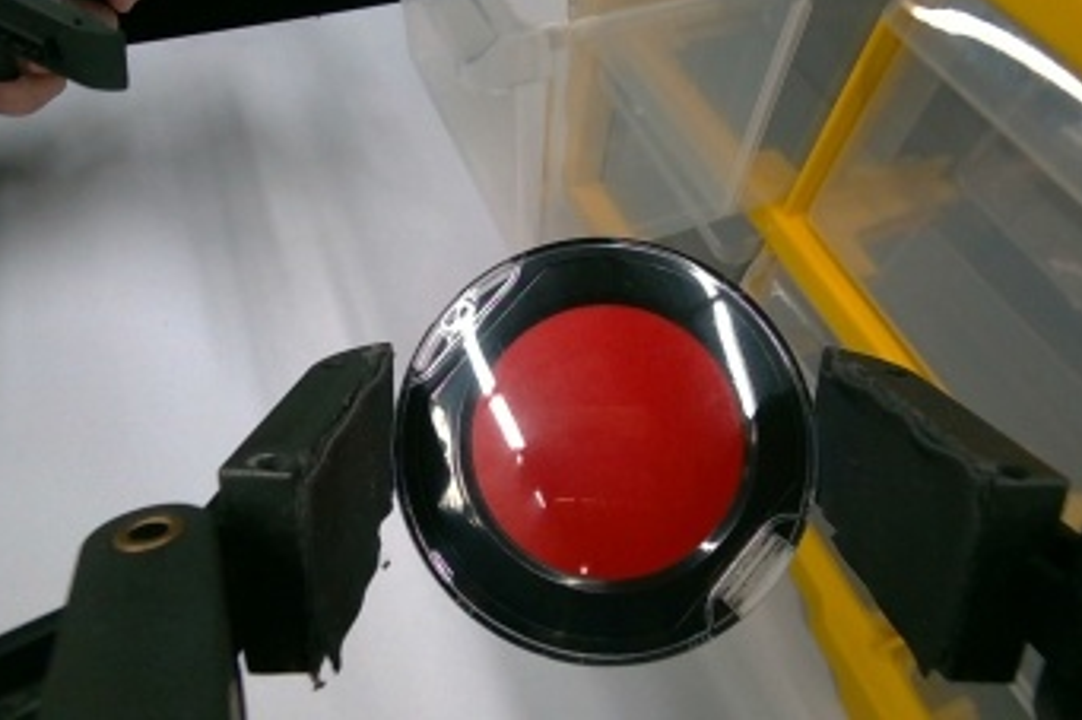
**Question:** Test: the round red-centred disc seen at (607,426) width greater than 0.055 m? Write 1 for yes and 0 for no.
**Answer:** 0

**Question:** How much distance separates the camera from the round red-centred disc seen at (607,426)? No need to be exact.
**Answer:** approx. 9 cm

